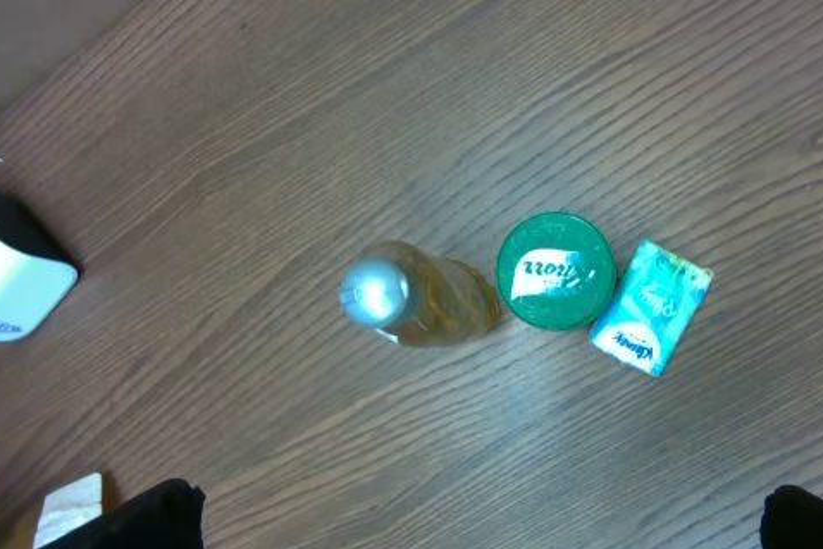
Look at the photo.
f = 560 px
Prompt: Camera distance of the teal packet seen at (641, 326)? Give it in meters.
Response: 0.347

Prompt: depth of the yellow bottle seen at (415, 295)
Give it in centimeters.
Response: 24.0

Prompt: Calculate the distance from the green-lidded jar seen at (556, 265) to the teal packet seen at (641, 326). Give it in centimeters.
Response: 8.4

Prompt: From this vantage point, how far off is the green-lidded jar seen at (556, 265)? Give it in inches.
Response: 11.7

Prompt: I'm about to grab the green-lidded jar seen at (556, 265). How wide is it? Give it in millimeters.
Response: 63

